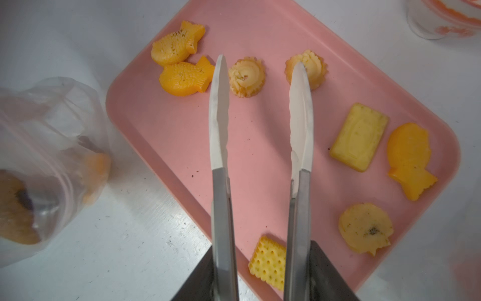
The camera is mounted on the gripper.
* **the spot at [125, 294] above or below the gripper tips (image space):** below
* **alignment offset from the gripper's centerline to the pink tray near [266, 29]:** 13 mm to the right / 123 mm up
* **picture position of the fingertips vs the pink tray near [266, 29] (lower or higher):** lower
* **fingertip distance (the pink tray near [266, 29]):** 214 mm
